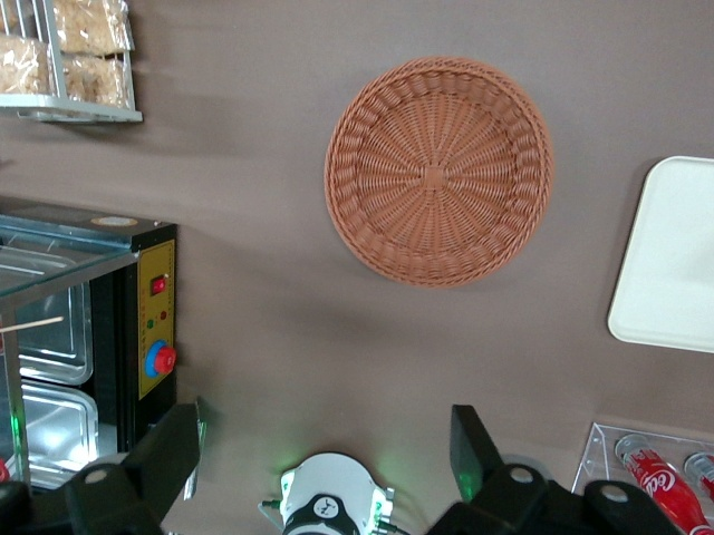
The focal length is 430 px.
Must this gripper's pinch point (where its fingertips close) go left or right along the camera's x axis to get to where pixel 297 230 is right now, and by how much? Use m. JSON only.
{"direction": "left", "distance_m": 0.083}

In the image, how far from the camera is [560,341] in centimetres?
65.4

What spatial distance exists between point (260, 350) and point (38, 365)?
323 mm

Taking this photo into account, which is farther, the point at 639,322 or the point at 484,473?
the point at 639,322

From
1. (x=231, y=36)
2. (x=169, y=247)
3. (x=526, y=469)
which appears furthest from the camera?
(x=169, y=247)

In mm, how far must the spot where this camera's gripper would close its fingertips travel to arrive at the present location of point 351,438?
624

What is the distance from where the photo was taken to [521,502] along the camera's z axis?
9.5 centimetres

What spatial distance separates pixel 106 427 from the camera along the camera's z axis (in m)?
0.634

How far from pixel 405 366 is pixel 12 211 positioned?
628 millimetres

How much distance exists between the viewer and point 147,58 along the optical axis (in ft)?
2.023

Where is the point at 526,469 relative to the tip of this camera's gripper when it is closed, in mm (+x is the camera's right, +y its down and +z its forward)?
(52, -5, -59)

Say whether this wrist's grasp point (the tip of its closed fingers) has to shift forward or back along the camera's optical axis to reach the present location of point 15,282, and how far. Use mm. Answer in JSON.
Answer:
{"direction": "forward", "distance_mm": 242}

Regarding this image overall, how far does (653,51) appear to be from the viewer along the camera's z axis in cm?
54.1

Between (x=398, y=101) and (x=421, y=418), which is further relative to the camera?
(x=421, y=418)

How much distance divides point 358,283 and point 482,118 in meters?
0.292

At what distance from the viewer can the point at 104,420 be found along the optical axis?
0.632 m

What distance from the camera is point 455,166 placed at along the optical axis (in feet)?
1.940

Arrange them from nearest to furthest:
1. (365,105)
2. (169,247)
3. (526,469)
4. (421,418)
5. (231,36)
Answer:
(526,469) < (365,105) < (231,36) < (169,247) < (421,418)

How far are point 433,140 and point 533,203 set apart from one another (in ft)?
0.512

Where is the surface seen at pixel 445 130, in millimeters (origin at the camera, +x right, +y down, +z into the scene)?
(115, -192, 580)

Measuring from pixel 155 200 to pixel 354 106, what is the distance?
0.349m

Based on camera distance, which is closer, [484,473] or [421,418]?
[484,473]

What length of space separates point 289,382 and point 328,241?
25.4 cm

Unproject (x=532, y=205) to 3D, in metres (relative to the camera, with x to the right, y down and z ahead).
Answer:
(0.223, -0.088, 0.559)

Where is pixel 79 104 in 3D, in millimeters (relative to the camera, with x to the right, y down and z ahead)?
(-332, -200, 508)

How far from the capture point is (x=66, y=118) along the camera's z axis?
634 mm

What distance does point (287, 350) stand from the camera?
713 millimetres
